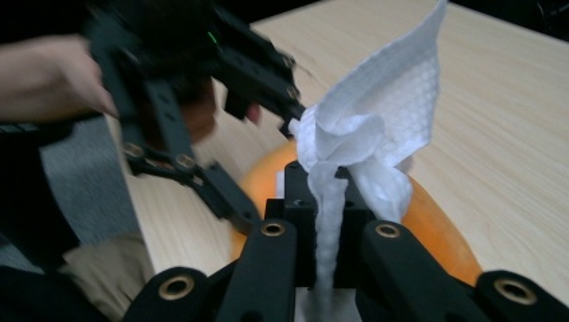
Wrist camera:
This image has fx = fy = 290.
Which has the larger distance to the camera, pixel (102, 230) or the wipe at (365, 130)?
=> It's pixel (102, 230).
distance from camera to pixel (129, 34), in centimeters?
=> It's roughly 13.7 centimeters from the lens.
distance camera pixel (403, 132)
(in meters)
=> I'd estimate 0.100 meters.
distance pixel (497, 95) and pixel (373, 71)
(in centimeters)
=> It comes to 34.6 centimeters.
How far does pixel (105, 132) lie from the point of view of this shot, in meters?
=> Roughly 1.339 meters.
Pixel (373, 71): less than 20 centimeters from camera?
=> yes
